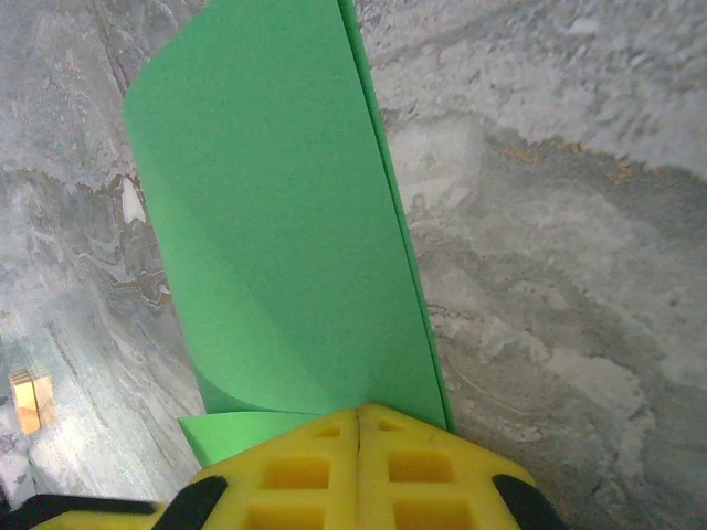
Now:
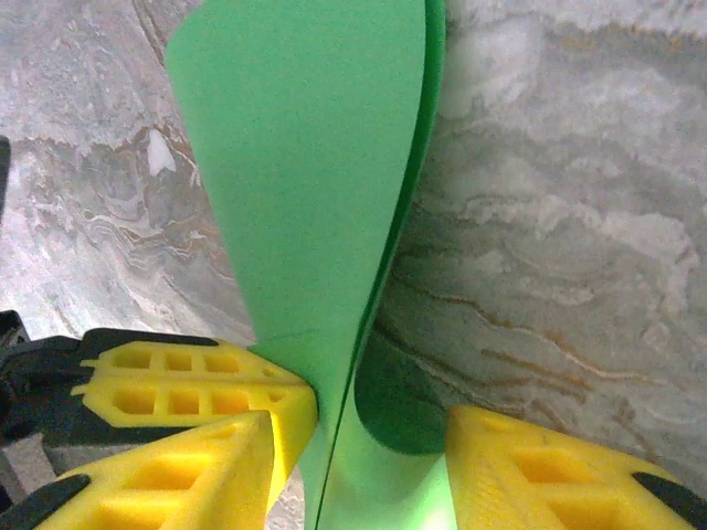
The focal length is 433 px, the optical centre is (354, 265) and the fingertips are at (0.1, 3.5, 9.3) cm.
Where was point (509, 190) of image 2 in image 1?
[452, 303]
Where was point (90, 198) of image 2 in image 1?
[76, 235]
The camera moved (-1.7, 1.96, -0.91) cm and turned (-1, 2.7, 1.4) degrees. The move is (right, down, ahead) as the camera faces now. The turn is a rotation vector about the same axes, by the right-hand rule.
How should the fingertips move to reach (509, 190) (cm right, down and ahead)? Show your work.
In image 1: (452, 303)
Lens distortion: small
With the camera's turn undone = (452, 303) rotated by (1, -2.7, -1.4) degrees = (431, 293)
Parallax in y = 293 - 190 = 103 px
Pixels from centre = 293 - 265 = 28 px
Depth = (focal length * move down - pixels from centre * move ahead) / parallax = (433 * 1.96 - 28 * (-0.91)) / 103 = (848.68 - (-25.48)) / 103 = 874.16 / 103 = 8.5 cm
Right of the camera = (x - centre x) * depth / focal length = (509 - 354) * 8.5 / 433 = 3.0 cm
Down from the camera = (y - centre y) * depth / focal length = (190 - 265) * 8.5 / 433 = -1.5 cm
Offset = (right, down, depth) - fingertips = (3.0, -1.5, 8.5) - (0.1, 3.5, 9.3) = (2.9, -5.0, -0.8) cm
Between the fingers? no
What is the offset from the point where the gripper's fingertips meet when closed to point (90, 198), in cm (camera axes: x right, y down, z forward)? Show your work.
In image 1: (76, 235)
Lens distortion: small
With the camera's turn undone = (76, 235) rotated by (1, -2.7, -1.4) degrees = (45, 234)
Parallax in x = 45 - 90 = -45 px
Pixels from centre = 45 - 354 = -309 px
Depth = (focal length * move right - pixels from centre * move ahead) / parallax = (433 * (-1.7) - (-309) * (-0.91)) / (-45) = (-736.1 - 281.19) / (-45) = -1017.29 / (-45) = 22.6 cm
Right of the camera: about -14.0 cm
Down from the camera: about -3.6 cm
Offset = (right, down, depth) - fingertips = (-14.0, -3.6, 22.6) - (0.1, 3.5, 9.3) = (-14.1, -7.1, 13.3) cm
Between the fingers? no
